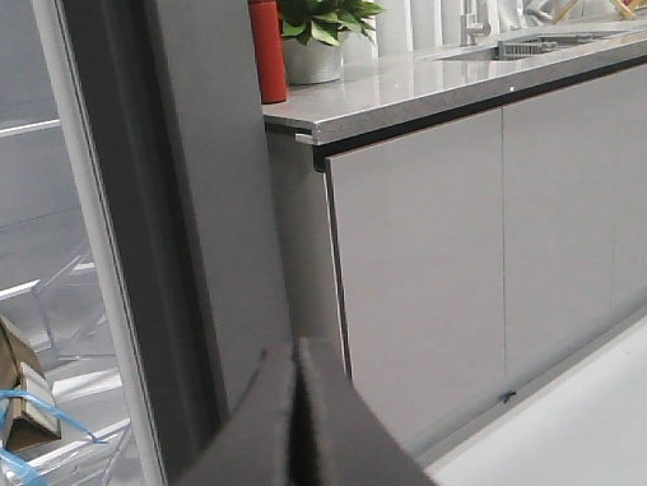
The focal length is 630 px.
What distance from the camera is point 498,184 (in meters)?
1.541

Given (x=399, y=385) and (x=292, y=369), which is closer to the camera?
(x=292, y=369)

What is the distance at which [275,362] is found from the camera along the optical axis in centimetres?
10.4

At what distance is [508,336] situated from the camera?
1.725 meters

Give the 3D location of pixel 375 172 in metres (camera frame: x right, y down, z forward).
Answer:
(0.102, -0.139, 1.241)

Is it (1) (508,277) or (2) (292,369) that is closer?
(2) (292,369)

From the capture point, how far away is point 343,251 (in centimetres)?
125.9

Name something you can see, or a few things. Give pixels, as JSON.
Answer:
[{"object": "counter", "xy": [433, 78]}, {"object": "red bottle", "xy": [265, 42]}]

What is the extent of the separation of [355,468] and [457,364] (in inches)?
61.18

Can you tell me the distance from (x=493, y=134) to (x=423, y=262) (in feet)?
1.122

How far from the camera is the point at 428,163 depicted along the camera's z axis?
1.345m

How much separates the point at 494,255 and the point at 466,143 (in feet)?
1.093

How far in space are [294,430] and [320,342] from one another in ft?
0.067

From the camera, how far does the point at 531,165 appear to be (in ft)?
5.270

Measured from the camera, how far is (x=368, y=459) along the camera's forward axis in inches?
3.05

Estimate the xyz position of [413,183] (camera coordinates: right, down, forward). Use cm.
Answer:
(18.9, -12.6, 132.9)

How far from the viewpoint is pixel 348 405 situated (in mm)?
92
